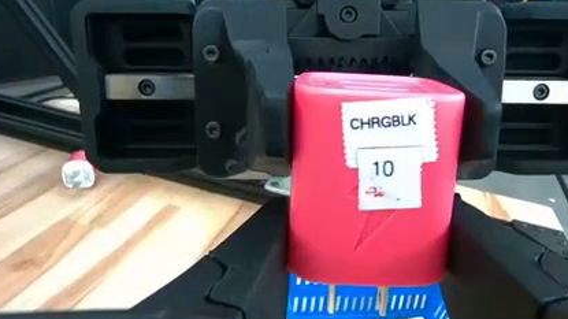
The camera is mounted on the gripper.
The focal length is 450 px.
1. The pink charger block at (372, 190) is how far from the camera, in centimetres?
Around 8.7cm.
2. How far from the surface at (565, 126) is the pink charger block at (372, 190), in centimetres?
Around 11.4cm, point to point.
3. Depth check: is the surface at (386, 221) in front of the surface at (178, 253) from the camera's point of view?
Yes
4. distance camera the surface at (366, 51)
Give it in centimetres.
Roughly 15.3cm from the viewpoint.
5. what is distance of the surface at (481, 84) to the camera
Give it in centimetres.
10.5cm, roughly.
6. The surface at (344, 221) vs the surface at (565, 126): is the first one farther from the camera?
No
